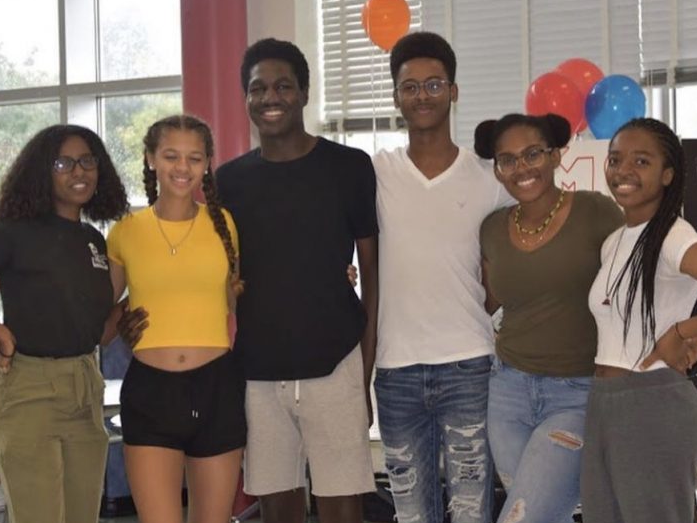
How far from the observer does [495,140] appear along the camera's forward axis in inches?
124

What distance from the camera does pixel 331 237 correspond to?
314 cm

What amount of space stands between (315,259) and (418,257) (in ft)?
0.87

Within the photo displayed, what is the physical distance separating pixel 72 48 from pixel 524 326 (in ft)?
16.7

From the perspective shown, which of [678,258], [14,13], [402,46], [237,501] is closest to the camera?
[678,258]

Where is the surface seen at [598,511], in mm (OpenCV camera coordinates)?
(574, 574, 2818)

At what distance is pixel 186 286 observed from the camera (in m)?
3.07

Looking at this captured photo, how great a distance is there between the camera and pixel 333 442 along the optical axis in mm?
3162

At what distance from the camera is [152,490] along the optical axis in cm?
299

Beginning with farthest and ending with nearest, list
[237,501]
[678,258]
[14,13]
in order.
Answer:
[14,13], [237,501], [678,258]

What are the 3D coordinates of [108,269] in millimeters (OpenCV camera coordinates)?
(-627, 21, 3194)

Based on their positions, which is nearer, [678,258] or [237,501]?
[678,258]

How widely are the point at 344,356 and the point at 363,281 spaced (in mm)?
232

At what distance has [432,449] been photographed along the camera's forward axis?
3208 millimetres

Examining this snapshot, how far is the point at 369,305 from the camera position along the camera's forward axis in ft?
10.7

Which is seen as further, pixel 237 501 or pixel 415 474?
pixel 237 501

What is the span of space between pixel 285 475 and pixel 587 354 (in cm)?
83

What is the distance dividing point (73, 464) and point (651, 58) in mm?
3413

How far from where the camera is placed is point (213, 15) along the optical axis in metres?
5.89

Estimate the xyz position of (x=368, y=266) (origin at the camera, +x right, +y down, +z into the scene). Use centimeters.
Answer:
(5, 1, 324)

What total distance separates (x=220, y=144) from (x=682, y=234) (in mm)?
3413

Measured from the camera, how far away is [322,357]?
122 inches

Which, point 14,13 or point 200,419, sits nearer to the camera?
point 200,419
